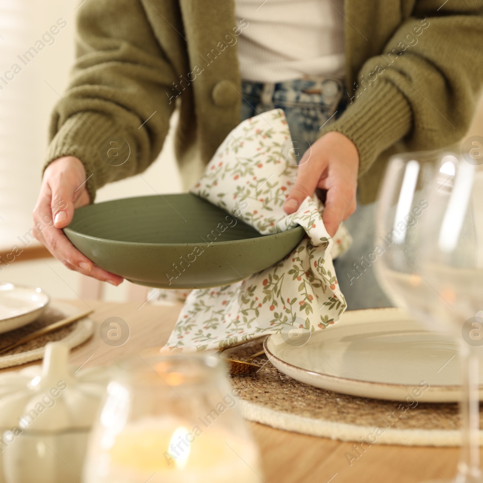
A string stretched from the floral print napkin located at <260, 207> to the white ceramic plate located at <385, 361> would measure 248mm.
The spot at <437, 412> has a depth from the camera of 889mm.
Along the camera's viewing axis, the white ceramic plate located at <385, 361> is 983mm out.
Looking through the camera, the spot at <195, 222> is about 1194mm away.
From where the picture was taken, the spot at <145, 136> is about 1443mm away.
